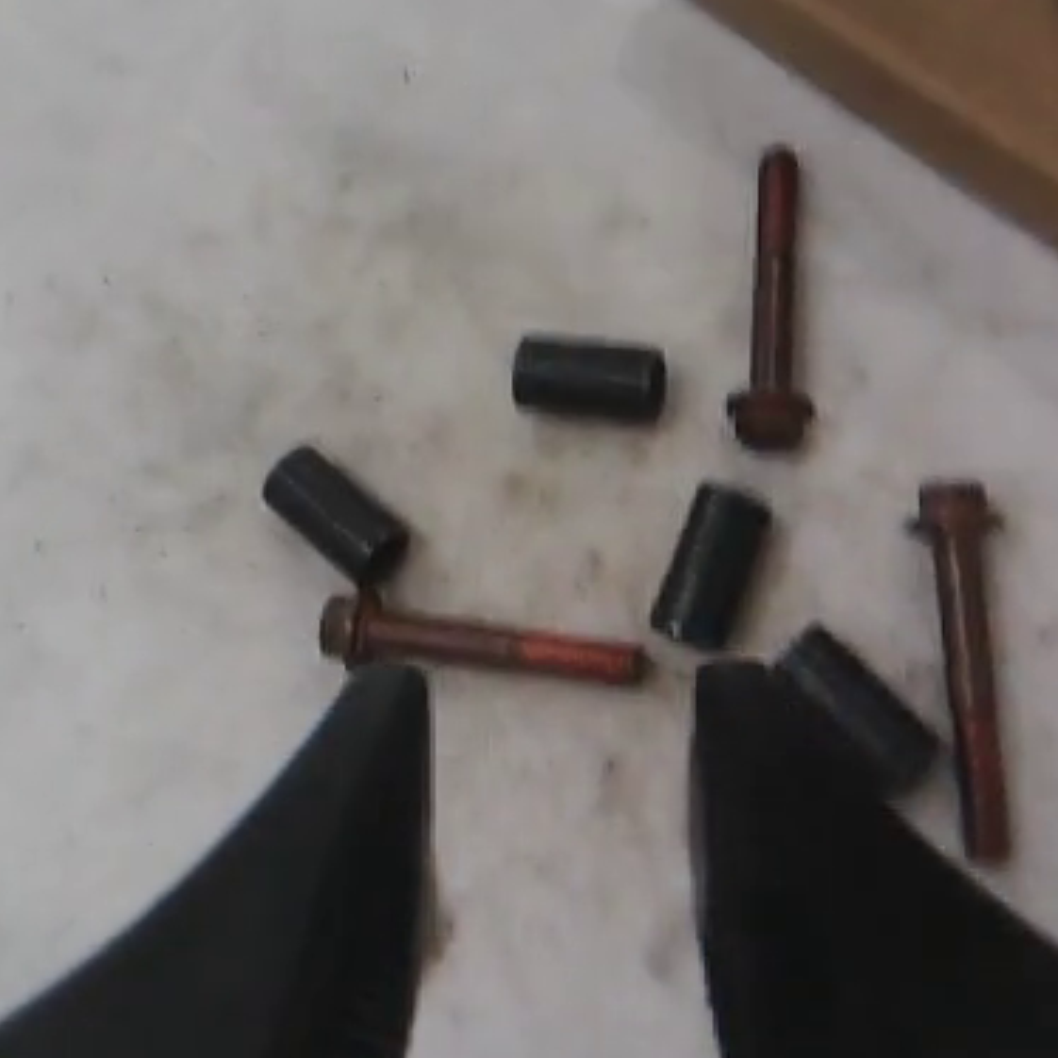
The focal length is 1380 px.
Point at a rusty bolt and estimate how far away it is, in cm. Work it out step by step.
Location: (363, 635)
Endpoints: (320, 628), (639, 649)
Apparent size = √((639 - 320)² + (649 - 628)²) = 320 px
True size ≈ 7.4 cm
Distance = focal length × true size / apparent size = 1380 × 7.4 / 320 = 31.9 cm
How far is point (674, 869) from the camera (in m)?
0.293
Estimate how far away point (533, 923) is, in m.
0.297
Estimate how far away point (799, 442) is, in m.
0.312
